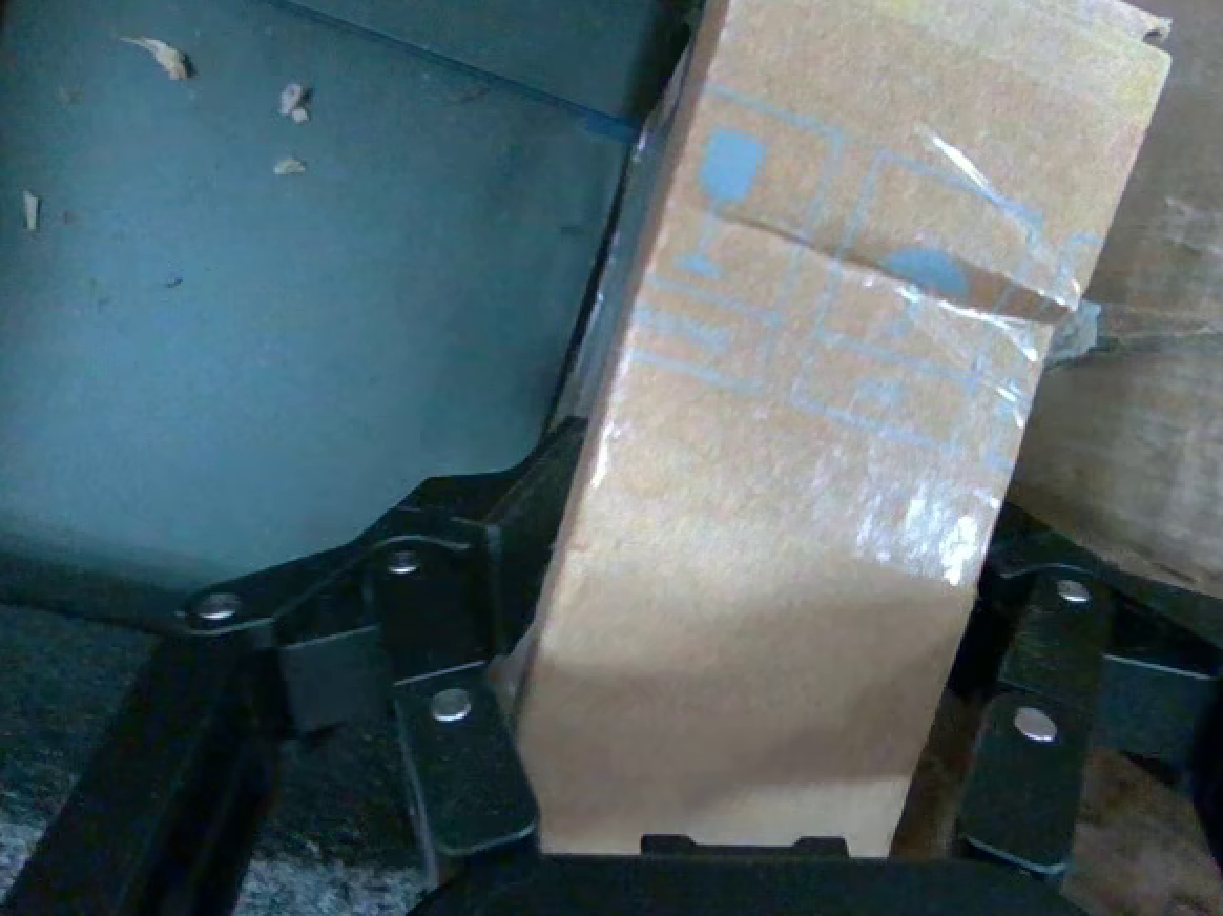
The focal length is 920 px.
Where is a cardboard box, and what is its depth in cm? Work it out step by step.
Location: (919, 87)
Endpoints: (618, 345), (1004, 483)
Apparent size = √((1004 − 618)² + (483 − 345)²) = 410 px
True size ≈ 5.1 cm
Depth = focal length × true size ÷ apparent size = 920 × 5.1 ÷ 410 = 11.4 cm
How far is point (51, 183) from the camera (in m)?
0.227
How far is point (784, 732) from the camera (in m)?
0.117
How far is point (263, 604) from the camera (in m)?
0.104
